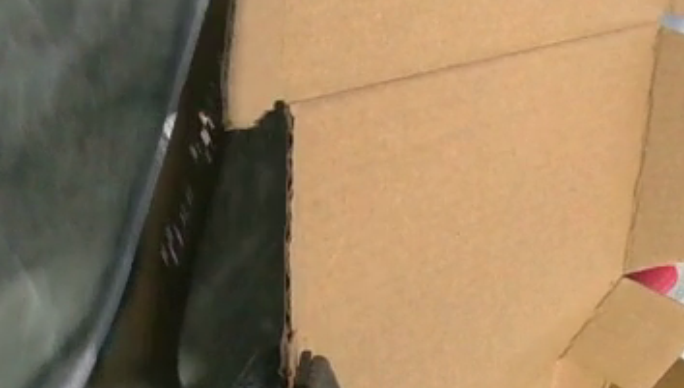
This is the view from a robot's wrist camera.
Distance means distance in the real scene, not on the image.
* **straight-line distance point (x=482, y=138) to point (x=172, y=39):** 9.3cm
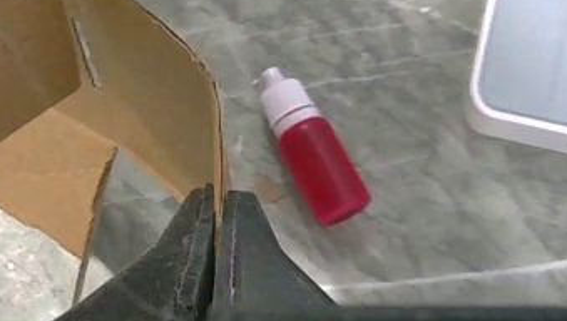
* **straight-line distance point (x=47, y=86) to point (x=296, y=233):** 11.9cm
